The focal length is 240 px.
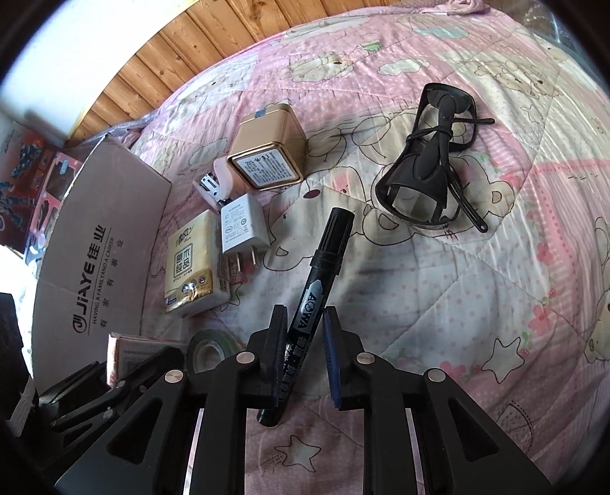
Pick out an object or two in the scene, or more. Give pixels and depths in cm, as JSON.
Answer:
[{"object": "pink quilt", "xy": [476, 304], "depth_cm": 10.0}, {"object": "black marker", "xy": [316, 274], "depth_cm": 12.0}, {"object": "cardboard box", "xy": [102, 236], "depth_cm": 17.2}]

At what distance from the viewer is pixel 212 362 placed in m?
0.148

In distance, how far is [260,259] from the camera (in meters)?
0.166

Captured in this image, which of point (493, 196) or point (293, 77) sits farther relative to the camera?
point (293, 77)

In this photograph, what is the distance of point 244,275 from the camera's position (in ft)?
0.546

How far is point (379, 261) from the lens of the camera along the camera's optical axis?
133 millimetres

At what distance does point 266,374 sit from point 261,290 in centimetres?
8.7

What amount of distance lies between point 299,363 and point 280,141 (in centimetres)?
13.9

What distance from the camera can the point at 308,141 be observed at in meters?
0.194

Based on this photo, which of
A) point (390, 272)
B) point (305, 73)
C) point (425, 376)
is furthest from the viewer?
point (305, 73)

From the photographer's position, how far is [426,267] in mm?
119

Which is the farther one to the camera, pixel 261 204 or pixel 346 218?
pixel 261 204

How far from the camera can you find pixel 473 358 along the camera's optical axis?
0.090 m

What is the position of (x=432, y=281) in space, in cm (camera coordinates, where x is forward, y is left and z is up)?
(11.5, -7.2, -1.6)

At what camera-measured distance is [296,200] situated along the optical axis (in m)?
0.173

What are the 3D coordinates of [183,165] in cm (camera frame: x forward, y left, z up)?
(27.9, 16.3, 11.9)

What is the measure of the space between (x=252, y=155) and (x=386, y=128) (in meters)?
0.110

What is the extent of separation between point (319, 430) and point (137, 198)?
28.2cm
